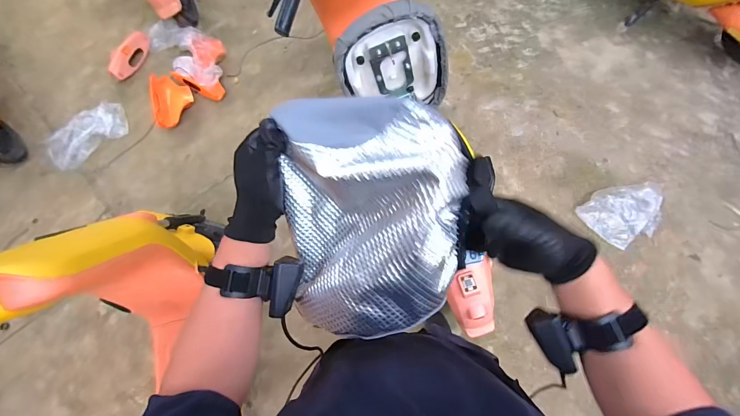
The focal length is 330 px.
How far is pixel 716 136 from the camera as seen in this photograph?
176.5 centimetres

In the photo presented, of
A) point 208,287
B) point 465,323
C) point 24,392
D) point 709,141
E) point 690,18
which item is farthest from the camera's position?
point 690,18

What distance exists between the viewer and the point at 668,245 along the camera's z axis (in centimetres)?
156.8

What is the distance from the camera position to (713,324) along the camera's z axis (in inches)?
58.01

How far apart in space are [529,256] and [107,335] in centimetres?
173.6

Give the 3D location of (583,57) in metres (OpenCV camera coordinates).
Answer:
(1.258, -0.888, 1.945)

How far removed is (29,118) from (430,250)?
2424mm

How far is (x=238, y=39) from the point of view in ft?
6.736

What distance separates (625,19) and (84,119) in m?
3.089

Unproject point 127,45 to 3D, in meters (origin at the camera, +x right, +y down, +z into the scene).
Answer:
(-1.373, -0.921, 1.870)

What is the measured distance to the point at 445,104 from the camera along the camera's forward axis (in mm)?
1788

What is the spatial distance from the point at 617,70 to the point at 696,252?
112.2 cm

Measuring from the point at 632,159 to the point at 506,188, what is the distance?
26.39 inches

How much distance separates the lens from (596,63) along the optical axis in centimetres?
195.0

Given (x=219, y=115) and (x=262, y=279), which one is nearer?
(x=262, y=279)

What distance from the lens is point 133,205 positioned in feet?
5.495

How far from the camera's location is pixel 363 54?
81.0cm

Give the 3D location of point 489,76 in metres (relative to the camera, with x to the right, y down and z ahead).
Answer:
(0.689, -0.760, 1.905)

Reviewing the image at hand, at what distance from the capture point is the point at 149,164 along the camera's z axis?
171.2cm

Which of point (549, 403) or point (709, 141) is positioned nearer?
point (549, 403)

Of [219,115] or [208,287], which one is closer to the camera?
[208,287]

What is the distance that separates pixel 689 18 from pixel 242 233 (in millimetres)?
2844

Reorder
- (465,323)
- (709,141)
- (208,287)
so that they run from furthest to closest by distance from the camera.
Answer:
(709,141), (465,323), (208,287)
